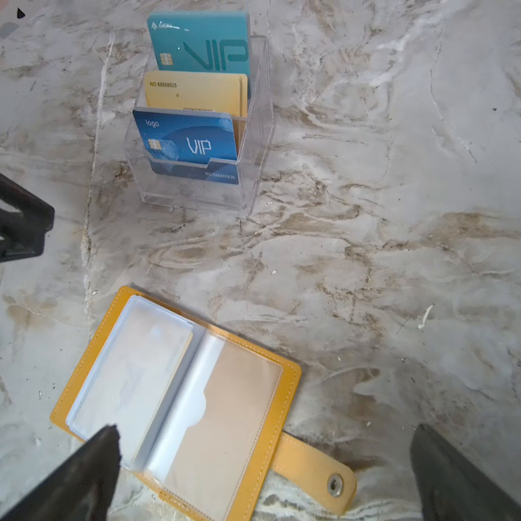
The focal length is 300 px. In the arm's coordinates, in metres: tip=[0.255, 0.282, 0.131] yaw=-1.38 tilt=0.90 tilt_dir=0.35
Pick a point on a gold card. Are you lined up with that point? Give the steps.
Gold card: at (195, 94)
Going straight down, the gripper lands at: (297, 425)
Gap right in the picture ≈ -0.066 m
Gap up in the picture ≈ 0.225 m
Picture right, in the arm's axes = (cos(yaw), sin(yaw)) = (cos(-1.38), sin(-1.38)) = (0.190, -0.982)
Picture up, in the arm's axes = (-sin(yaw), cos(yaw)) = (0.982, 0.190)
Move = gap right × picture right + gap up × picture up = -0.066 × (0.190, -0.982) + 0.225 × (0.982, 0.190) = (0.208, 0.108) m
Goal = tip + move = (0.255, 0.282) + (0.208, 0.108) = (0.463, 0.390) m
Distance to move = √(0.208² + 0.108²) = 0.234 m
Lined up (within 0.02 m)? 0.234 ≥ 0.02, so no
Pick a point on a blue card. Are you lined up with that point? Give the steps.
Blue card: at (187, 141)
Going straight down, the gripper lands at: (297, 425)
Gap right in the picture ≈ -0.076 m
Gap up in the picture ≈ 0.196 m
Picture right, in the arm's axes = (cos(yaw), sin(yaw)) = (cos(-1.38), sin(-1.38)) = (0.190, -0.982)
Picture up, in the arm's axes = (-sin(yaw), cos(yaw)) = (0.982, 0.190)
Move = gap right × picture right + gap up × picture up = -0.076 × (0.190, -0.982) + 0.196 × (0.982, 0.190) = (0.178, 0.112) m
Goal = tip + move = (0.255, 0.282) + (0.178, 0.112) = (0.433, 0.394) m
Distance to move = √(0.178² + 0.112²) = 0.210 m
Lined up (within 0.02 m)? 0.210 ≥ 0.02, so no
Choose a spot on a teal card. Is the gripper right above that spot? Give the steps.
Teal card: at (197, 45)
Going straight down, the gripper lands at: (297, 425)
Gap right in the picture ≈ -0.062 m
Gap up in the picture ≈ 0.259 m
Picture right, in the arm's axes = (cos(yaw), sin(yaw)) = (cos(-1.38), sin(-1.38)) = (0.190, -0.982)
Picture up, in the arm's axes = (-sin(yaw), cos(yaw)) = (0.982, 0.190)
Move = gap right × picture right + gap up × picture up = -0.062 × (0.190, -0.982) + 0.259 × (0.982, 0.190) = (0.243, 0.110) m
Goal = tip + move = (0.255, 0.282) + (0.243, 0.110) = (0.498, 0.392) m
Distance to move = √(0.243² + 0.110²) = 0.267 m
Lined up (within 0.02 m)? 0.267 ≥ 0.02, so no
